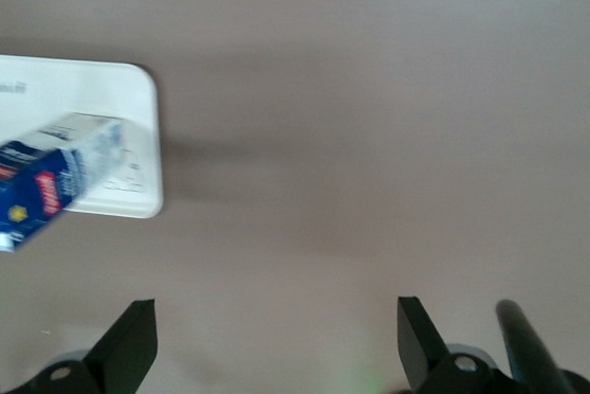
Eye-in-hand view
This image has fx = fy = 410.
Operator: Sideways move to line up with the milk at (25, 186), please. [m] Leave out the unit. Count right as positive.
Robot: -0.259
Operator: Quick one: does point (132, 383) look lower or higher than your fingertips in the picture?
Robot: lower
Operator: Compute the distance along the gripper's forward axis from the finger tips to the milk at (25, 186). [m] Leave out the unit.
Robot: 0.237
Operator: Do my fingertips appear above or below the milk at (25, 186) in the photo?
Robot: below
